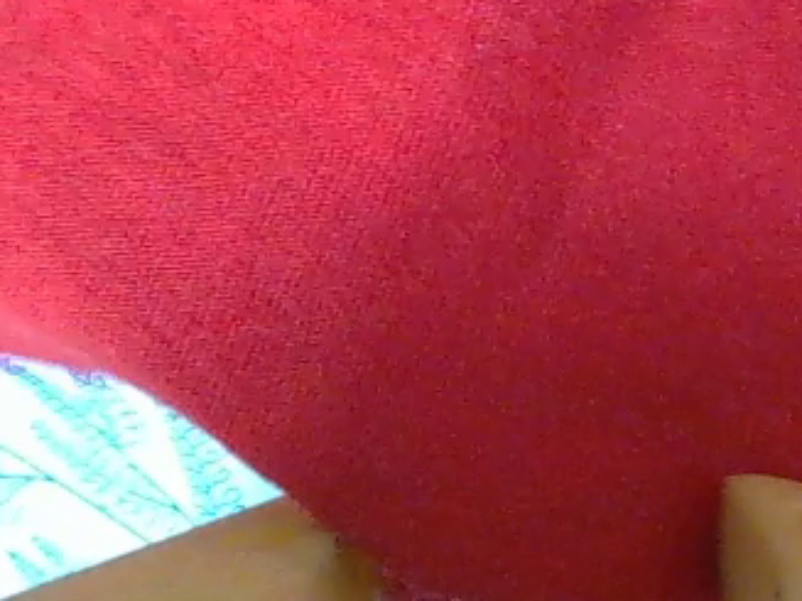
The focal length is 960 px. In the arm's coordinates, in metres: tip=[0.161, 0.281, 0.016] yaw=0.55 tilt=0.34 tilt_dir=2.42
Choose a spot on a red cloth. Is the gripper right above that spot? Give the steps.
Red cloth: pixel (570, 50)
Going straight down, the gripper lands at: (549, 523)
Offset right in the image: about 0.003 m
Offset up in the image: about 0.046 m
Image right, in the arm's axes = (cos(yaw), sin(yaw)) = (cos(0.55), sin(0.55)) = (0.853, 0.523)
Image up, in the arm's axes = (-sin(yaw), cos(yaw)) = (-0.523, 0.853)
Move = offset right * image right + offset up * image up = 0.003 * (0.853, 0.523) + 0.046 * (-0.523, 0.853) = (-0.021, 0.041) m
Goal = tip + move = (0.161, 0.281) + (-0.021, 0.041) = (0.140, 0.322) m
Length of the move = sqrt((-0.021)^2 + 0.041^2) = 0.046 m
Lined up (within 0.02 m)? 0.046 >= 0.02, so no
